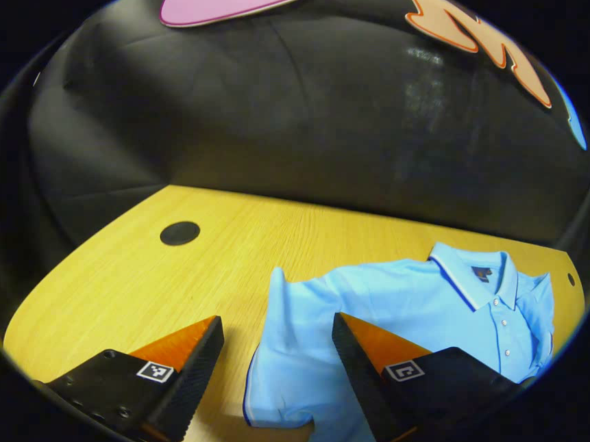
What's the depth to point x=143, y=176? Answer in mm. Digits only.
313

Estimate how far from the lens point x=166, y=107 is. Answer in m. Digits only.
0.23

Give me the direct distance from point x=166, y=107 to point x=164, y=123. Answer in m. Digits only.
0.03

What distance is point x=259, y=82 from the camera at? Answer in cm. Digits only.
21

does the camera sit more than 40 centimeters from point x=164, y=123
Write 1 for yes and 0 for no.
0

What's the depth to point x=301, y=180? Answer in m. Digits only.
0.29

